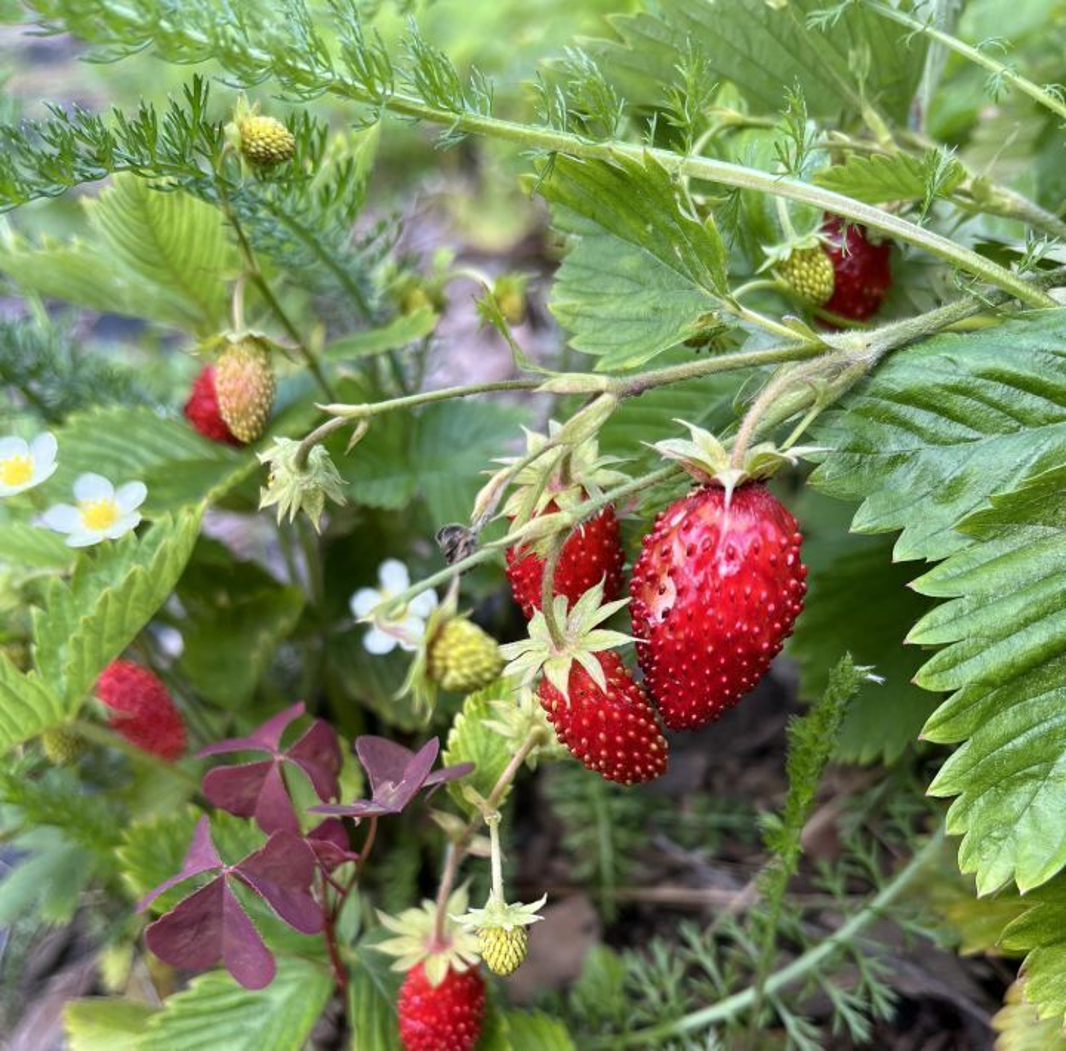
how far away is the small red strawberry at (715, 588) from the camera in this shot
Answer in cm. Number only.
15.1
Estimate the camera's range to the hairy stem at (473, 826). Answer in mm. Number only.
172
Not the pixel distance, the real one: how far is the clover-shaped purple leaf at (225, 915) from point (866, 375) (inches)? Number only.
3.1
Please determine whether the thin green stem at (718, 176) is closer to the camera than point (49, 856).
Yes
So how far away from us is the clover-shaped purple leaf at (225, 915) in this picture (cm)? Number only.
16.6
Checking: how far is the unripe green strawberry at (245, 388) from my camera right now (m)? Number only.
0.187
